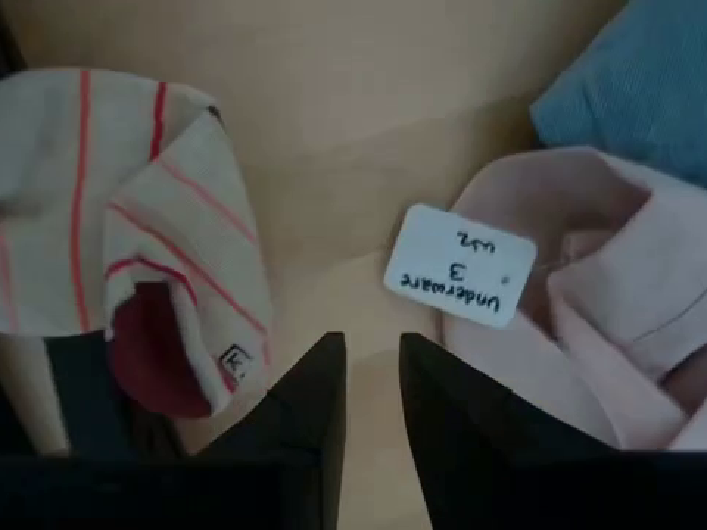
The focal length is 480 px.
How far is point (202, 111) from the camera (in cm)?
14.1
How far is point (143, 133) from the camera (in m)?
0.140
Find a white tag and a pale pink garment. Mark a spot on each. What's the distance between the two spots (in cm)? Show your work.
White tag: pixel (460, 265), depth ≈ 17.7 cm
Pale pink garment: pixel (637, 295), depth ≈ 15.2 cm
Offset in the image plane ≈ 5.1 cm
Depth offset = 17.7 - 15.2 = 2.5 cm
Straight-line distance = √(offset in the image plane² + depth offset²) = √(5.1² + 2.5²) = 5.7 cm
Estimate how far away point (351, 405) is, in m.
0.207
